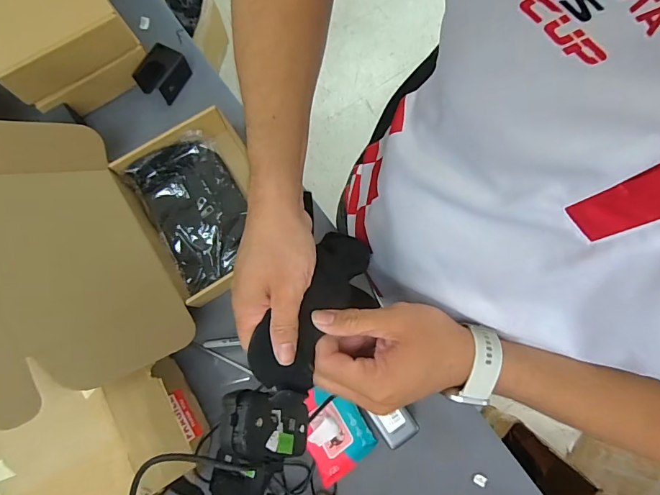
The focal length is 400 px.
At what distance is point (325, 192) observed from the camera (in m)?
1.44

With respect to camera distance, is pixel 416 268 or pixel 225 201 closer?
pixel 416 268

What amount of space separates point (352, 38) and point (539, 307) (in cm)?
156.0

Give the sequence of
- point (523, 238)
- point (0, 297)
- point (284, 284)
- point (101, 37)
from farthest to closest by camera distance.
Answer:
1. point (101, 37)
2. point (0, 297)
3. point (284, 284)
4. point (523, 238)

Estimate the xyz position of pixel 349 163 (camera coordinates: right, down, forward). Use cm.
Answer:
(7.4, -31.9, 152.8)

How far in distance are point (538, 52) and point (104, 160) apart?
633mm

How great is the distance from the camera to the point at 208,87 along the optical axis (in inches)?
29.73

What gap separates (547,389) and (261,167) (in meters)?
0.28

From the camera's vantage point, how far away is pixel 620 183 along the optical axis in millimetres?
184

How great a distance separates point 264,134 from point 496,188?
0.562 ft

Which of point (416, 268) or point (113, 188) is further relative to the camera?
point (113, 188)

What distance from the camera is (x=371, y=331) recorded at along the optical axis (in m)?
0.31

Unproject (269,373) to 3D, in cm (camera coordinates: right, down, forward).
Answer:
(-5.2, 10.8, 34.5)

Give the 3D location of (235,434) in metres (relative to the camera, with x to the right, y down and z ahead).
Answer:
(-0.075, 0.149, 0.320)

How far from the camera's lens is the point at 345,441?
1.948 ft

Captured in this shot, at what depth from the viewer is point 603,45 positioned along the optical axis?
0.17m

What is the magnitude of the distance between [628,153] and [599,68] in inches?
1.52

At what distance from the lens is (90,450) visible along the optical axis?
0.47 meters

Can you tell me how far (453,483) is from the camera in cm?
64.6

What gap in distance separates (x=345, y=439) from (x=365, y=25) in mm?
1497

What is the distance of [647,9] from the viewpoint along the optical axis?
0.15 m

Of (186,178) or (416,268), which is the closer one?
(416,268)

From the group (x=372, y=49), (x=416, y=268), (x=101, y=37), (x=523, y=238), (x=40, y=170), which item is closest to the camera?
(x=523, y=238)
